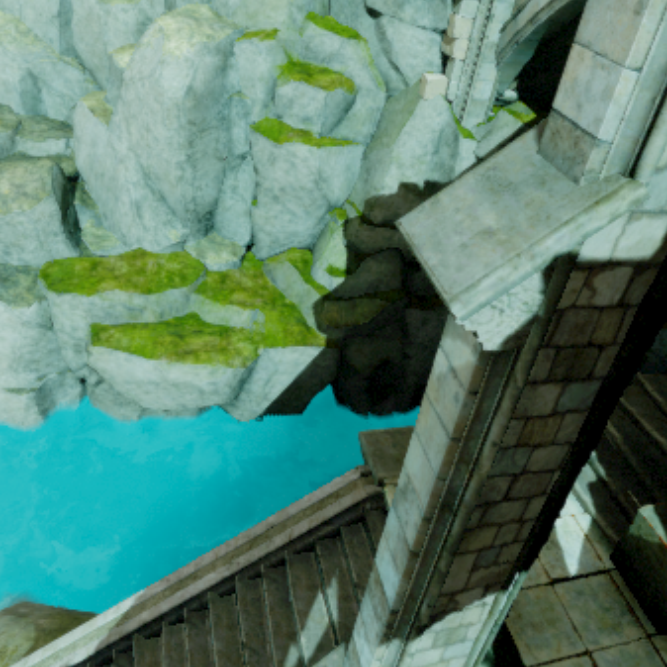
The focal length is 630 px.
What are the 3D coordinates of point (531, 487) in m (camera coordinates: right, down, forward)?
(1.46, 1.10, 4.68)

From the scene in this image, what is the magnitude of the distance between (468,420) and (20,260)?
12.6m

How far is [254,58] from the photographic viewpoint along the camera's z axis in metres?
13.9

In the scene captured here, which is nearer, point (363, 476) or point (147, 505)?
point (363, 476)

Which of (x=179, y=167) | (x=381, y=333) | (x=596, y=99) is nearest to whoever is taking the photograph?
(x=596, y=99)

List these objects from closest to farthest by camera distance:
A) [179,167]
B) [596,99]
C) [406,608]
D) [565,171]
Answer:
1. [596,99]
2. [565,171]
3. [406,608]
4. [179,167]

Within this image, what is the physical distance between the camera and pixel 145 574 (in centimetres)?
1312

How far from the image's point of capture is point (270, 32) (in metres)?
13.8

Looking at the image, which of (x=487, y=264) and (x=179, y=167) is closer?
(x=487, y=264)

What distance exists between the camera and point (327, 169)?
14.2 m

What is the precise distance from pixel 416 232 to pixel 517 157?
2.47 feet

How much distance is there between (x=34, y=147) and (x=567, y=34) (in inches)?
522

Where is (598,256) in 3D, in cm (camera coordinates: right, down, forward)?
(147, -44, 338)

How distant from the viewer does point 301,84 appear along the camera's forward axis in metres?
13.7

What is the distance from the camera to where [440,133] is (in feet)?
44.0

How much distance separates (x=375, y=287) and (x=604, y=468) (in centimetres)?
722

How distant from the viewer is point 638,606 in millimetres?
7611

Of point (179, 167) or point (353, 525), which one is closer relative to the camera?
point (353, 525)

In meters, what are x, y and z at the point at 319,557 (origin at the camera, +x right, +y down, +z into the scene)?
(-0.14, 2.80, 8.46)

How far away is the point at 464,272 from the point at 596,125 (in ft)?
3.30

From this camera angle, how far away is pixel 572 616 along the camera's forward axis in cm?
745

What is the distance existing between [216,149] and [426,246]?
12089mm

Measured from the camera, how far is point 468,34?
12.3 m
